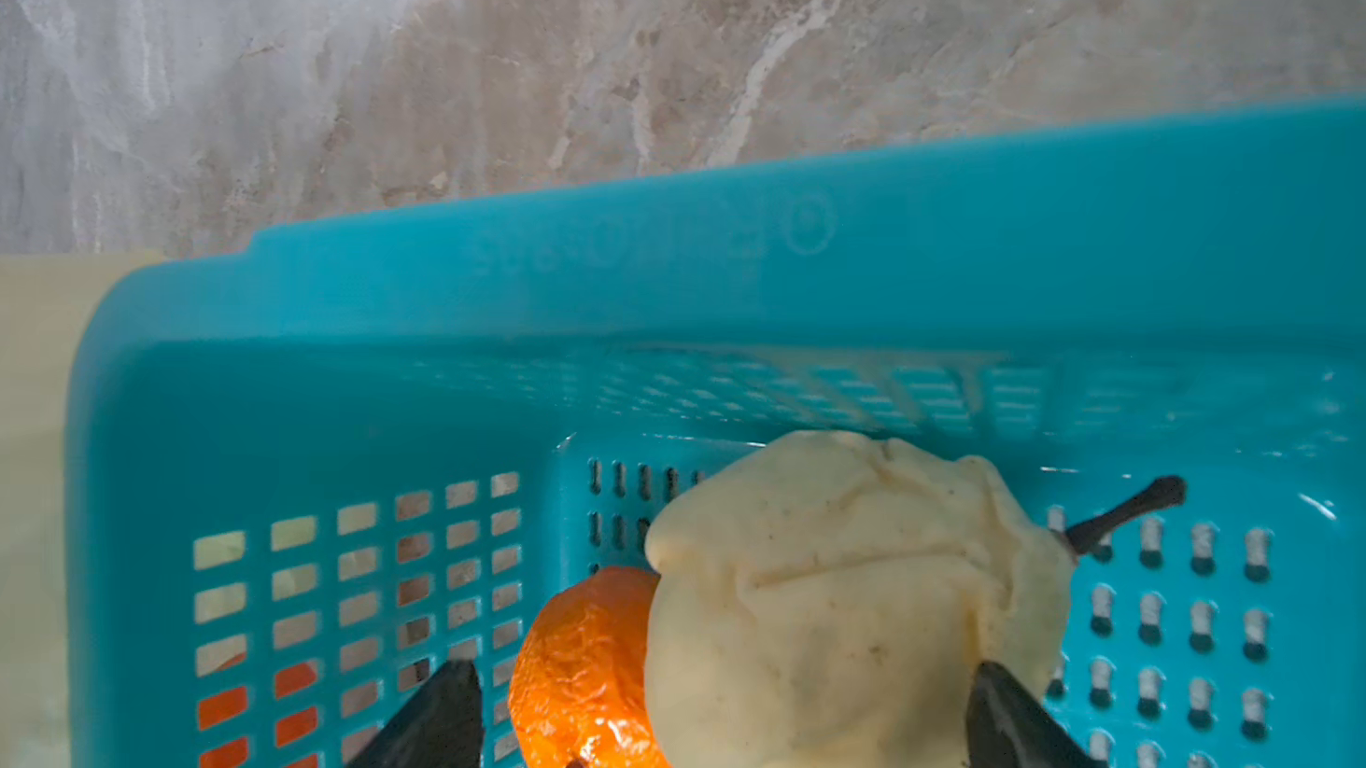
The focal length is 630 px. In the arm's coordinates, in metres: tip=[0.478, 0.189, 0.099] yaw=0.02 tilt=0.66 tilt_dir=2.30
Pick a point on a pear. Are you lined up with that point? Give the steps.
Pear: at (830, 629)
Spot straight below the gripper: (748, 661)
Offset right in the picture: about 0.013 m
Offset up in the picture: about 0.007 m
Picture right, in the arm's axes = (cos(yaw), sin(yaw)) = (cos(0.02), sin(0.02)) = (1.000, 0.020)
Picture up, in the arm's axes = (-sin(yaw), cos(yaw)) = (-0.020, 1.000)
Move = offset right * picture right + offset up * picture up = 0.013 * (1.000, 0.020) + 0.007 * (-0.020, 1.000) = (0.013, 0.007) m
New position = tip + move = (0.478, 0.189) + (0.013, 0.007) = (0.491, 0.196) m
Length of the move = sqrt(0.013^2 + 0.007^2) = 0.015 m
Lined up (within 0.02 m)? 0.015 < 0.02, so yes
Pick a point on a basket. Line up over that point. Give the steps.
Basket: at (830, 260)
Spot straight below the gripper: (748, 661)
Offset right in the picture: about 0.025 m
Offset up in the picture: about 0.056 m
Picture right, in the arm's axes = (cos(yaw), sin(yaw)) = (cos(0.02), sin(0.02)) = (1.000, 0.020)
Picture up, in the arm's axes = (-sin(yaw), cos(yaw)) = (-0.020, 1.000)
Move = offset right * picture right + offset up * picture up = 0.025 * (1.000, 0.020) + 0.056 * (-0.020, 1.000) = (0.024, 0.057) m
New position = tip + move = (0.478, 0.189) + (0.024, 0.057) = (0.502, 0.246) m
Length of the move = sqrt(0.024^2 + 0.057^2) = 0.062 m
Lined up before the move (within 0.02 m)? 0.062 >= 0.02, so no
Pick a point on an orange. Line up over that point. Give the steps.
Orange: at (585, 698)
Spot straight below the gripper: (748, 661)
Offset right in the picture: about -0.051 m
Offset up in the picture: about -0.027 m
Picture right, in the arm's axes = (cos(yaw), sin(yaw)) = (cos(0.02), sin(0.02)) = (1.000, 0.020)
Picture up, in the arm's axes = (-sin(yaw), cos(yaw)) = (-0.020, 1.000)
Move = offset right * picture right + offset up * picture up = -0.051 * (1.000, 0.020) + (-0.027) * (-0.020, 1.000) = (-0.050, -0.028) m
New position = tip + move = (0.478, 0.189) + (-0.050, -0.028) = (0.428, 0.161) m
Length of the move = sqrt((-0.050)^2 + (-0.028)^2) = 0.057 m
Lined up before the move (within 0.02 m)? 0.057 >= 0.02, so no
